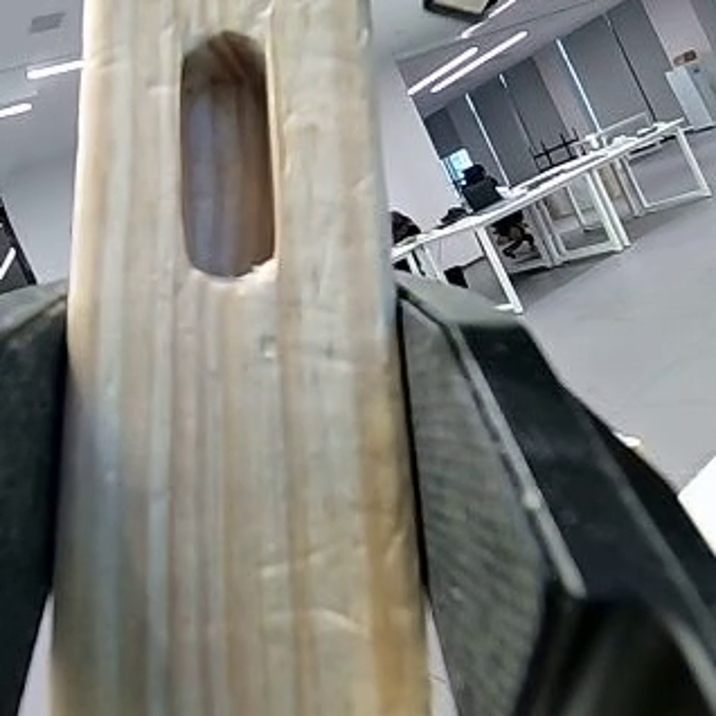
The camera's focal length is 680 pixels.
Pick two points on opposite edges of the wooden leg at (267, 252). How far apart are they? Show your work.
Real span ~ 3.8 cm
Opposite edges: (73, 252), (383, 252)
Span in the image = 383 - 73 = 310 px
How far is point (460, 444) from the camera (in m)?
0.066
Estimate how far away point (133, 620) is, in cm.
7.0
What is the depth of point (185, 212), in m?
0.087
